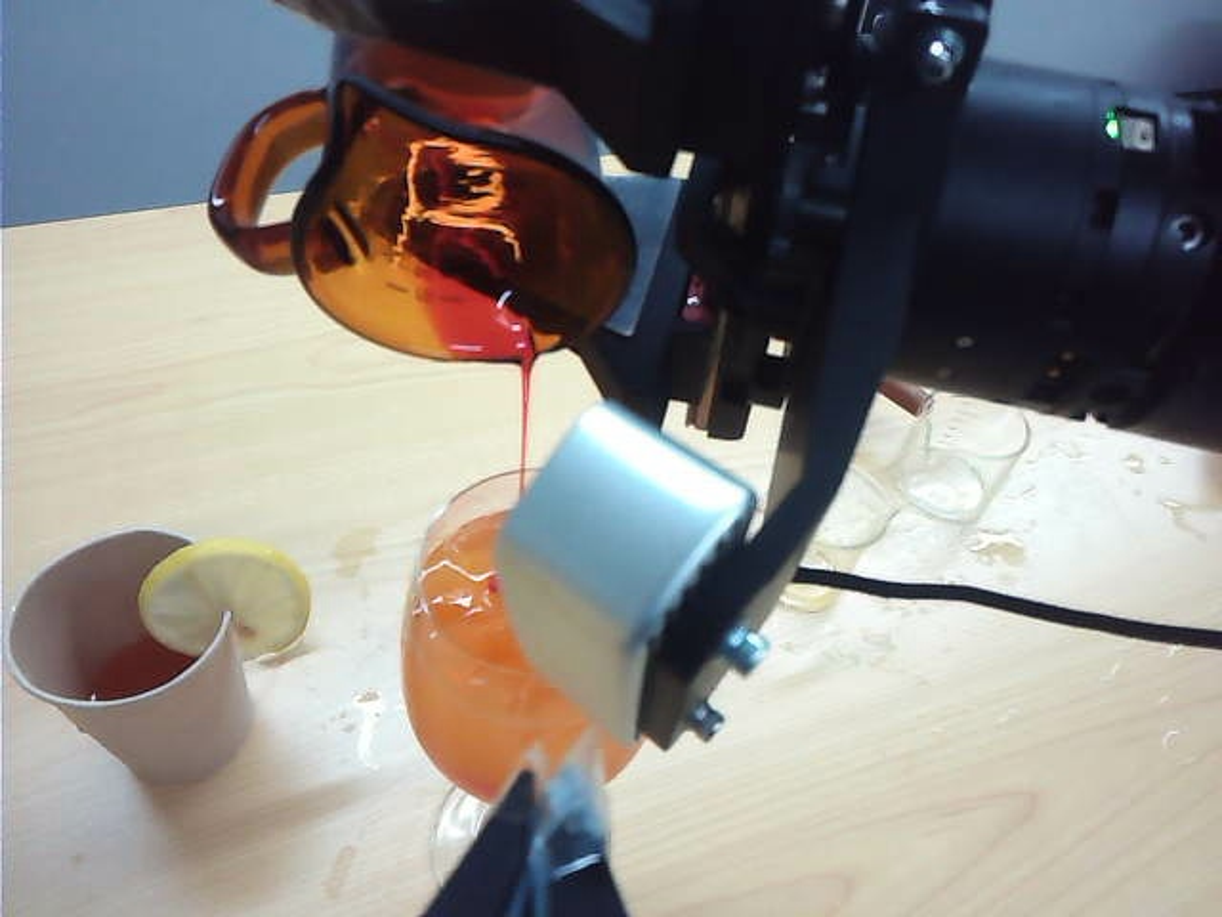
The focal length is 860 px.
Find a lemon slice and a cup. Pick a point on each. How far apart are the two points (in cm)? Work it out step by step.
Lemon slice: pixel (210, 577), depth ≈ 31.5 cm
Cup: pixel (167, 711), depth ≈ 30.9 cm
Offset across the image ≈ 4.8 cm
Depth offset = 31.5 - 30.9 = 0.6 cm
Total distance = √(offset across the image² + depth offset²) = √(4.8² + 0.6²) = 4.8 cm
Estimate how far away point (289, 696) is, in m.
0.396
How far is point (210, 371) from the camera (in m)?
0.525
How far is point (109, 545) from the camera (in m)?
0.336
